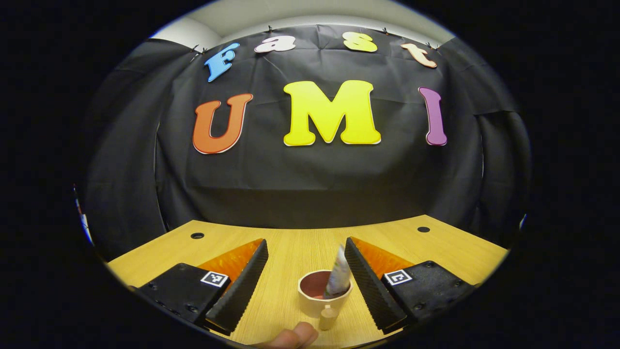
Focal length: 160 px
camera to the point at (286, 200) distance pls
Depth: 53.0 centimeters.
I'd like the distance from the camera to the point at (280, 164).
About 52.0 centimeters from the camera.
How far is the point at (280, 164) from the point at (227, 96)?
Somewhere around 42.2 centimeters.
